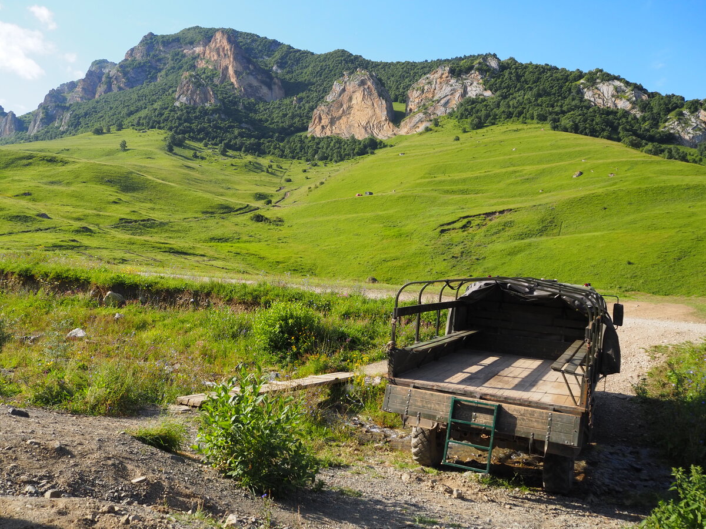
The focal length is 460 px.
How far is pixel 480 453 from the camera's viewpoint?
841cm

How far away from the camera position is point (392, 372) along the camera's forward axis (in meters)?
7.24

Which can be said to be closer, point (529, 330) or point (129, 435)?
point (129, 435)

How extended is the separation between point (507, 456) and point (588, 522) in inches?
100.0

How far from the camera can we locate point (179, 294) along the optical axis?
1861cm

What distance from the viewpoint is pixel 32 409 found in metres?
7.31

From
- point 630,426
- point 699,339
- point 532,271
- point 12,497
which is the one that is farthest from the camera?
point 532,271

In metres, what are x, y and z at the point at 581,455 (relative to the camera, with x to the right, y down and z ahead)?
(4.19, 3.51, 8.45)

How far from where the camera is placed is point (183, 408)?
883 centimetres

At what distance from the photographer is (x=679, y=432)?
8484 millimetres

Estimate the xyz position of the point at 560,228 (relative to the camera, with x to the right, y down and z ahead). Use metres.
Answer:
(26.06, -4.53, 57.72)

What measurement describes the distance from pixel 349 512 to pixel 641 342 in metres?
14.4

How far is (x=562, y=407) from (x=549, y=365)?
3.79 m

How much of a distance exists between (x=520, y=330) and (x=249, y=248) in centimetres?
5526

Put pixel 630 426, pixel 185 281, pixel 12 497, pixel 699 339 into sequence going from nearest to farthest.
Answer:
pixel 12 497 → pixel 630 426 → pixel 699 339 → pixel 185 281

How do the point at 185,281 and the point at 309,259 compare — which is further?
the point at 309,259

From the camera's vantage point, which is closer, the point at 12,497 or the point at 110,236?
the point at 12,497

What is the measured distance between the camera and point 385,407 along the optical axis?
23.2 ft

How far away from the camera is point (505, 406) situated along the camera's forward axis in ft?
20.8

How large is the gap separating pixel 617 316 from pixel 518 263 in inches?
1570

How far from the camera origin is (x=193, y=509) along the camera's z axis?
15.1 ft

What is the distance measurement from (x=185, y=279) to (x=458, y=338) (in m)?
14.5

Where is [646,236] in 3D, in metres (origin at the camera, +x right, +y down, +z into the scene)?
(31.32, -2.98, 49.19)
